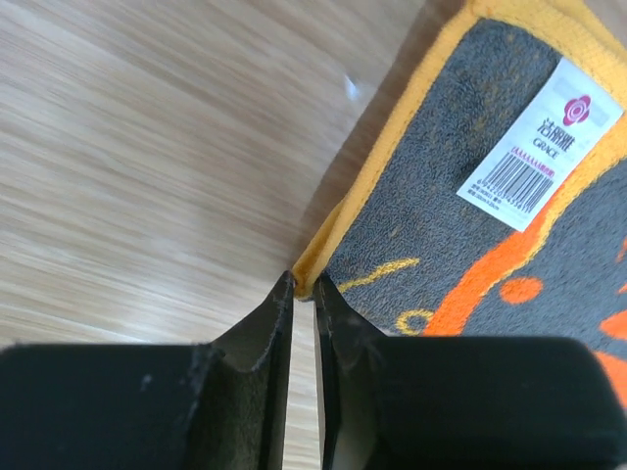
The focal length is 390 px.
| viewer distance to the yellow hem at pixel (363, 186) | 5.2 in |
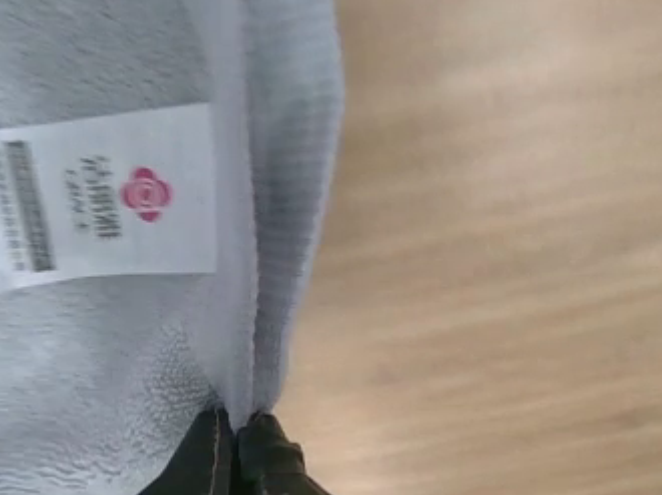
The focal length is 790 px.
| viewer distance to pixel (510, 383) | 7.3 in |
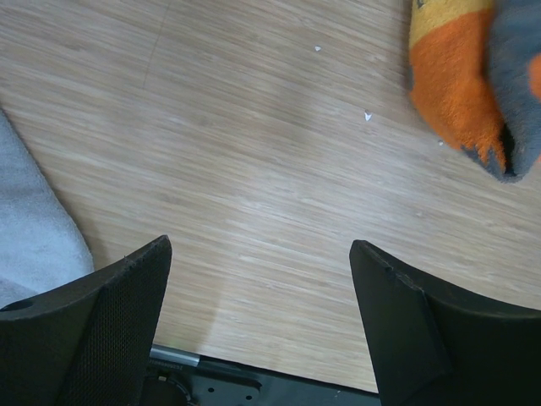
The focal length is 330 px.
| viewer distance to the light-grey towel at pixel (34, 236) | 9.9 in |
